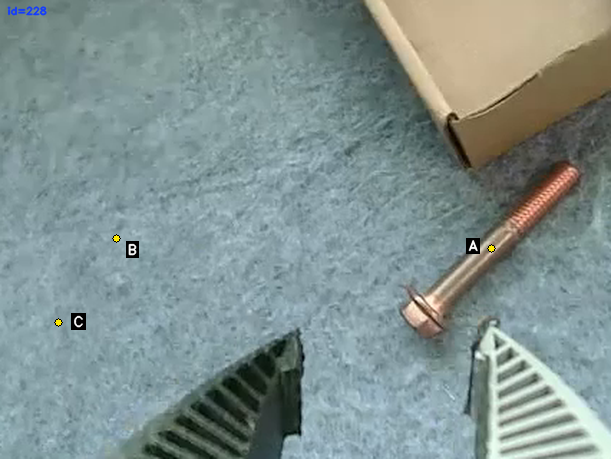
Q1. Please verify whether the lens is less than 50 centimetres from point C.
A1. Yes

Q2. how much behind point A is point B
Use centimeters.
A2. 7.2 centimetres

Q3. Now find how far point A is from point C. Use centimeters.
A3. 18.8 centimetres

